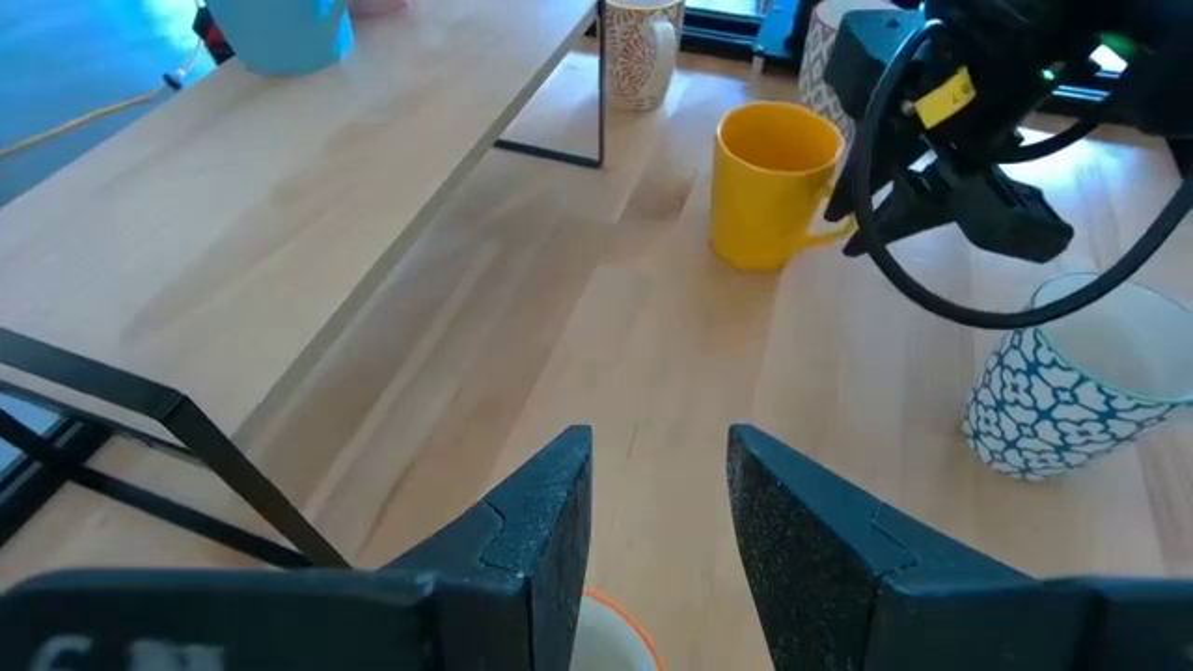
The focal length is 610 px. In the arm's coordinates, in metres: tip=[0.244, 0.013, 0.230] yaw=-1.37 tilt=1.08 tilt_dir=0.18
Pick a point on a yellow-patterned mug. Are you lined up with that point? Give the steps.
Yellow-patterned mug: at (780, 142)
Spot straight below the gripper: below the picture
Error right in the picture ≈ 0.135 m
Error up in the picture ≈ 0.372 m
Picture right, in the arm's axes = (cos(yaw), sin(yaw)) = (cos(-1.37), sin(-1.37)) = (0.199, -0.980)
Picture up, in the arm's axes = (-sin(yaw), cos(yaw)) = (0.980, 0.199)
Move = error right × picture right + error up × picture up = 0.135 × (0.199, -0.980) + 0.372 × (0.980, 0.199) = (0.391, -0.058) m
Goal = tip + move = (0.244, 0.013) + (0.391, -0.058) = (0.635, -0.045) m
Length of the move = √(0.391² + (-0.058)²) = 0.395 m
Lined up (within 0.02 m)? 0.395 ≥ 0.02, so no
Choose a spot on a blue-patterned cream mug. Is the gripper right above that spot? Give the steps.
Blue-patterned cream mug: at (1087, 375)
Spot straight below the gripper: below the picture
Error right in the picture ≈ 0.225 m
Error up in the picture ≈ 0.119 m
Picture right, in the arm's axes = (cos(yaw), sin(yaw)) = (cos(-1.37), sin(-1.37)) = (0.199, -0.980)
Picture up, in the arm's axes = (-sin(yaw), cos(yaw)) = (0.980, 0.199)
Move = error right × picture right + error up × picture up = 0.225 × (0.199, -0.980) + 0.119 × (0.980, 0.199) = (0.161, -0.197) m
Goal = tip + move = (0.244, 0.013) + (0.161, -0.197) = (0.405, -0.184) m
Length of the move = √(0.161² + (-0.197)²) = 0.254 m
Lined up (within 0.02 m)? 0.254 ≥ 0.02, so no
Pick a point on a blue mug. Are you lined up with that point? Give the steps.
Blue mug: at (287, 36)
Spot straight below the gripper: below the picture
Error right in the picture ≈ -0.195 m
Error up in the picture ≈ 0.314 m
Picture right, in the arm's axes = (cos(yaw), sin(yaw)) = (cos(-1.37), sin(-1.37)) = (0.199, -0.980)
Picture up, in the arm's axes = (-sin(yaw), cos(yaw)) = (0.980, 0.199)
Move = error right × picture right + error up × picture up = -0.195 × (0.199, -0.980) + 0.314 × (0.980, 0.199) = (0.269, 0.254) m
Goal = tip + move = (0.244, 0.013) + (0.269, 0.254) = (0.513, 0.267) m
Length of the move = √(0.269² + 0.254²) = 0.370 m
Lined up (within 0.02 m)? 0.370 ≥ 0.02, so no
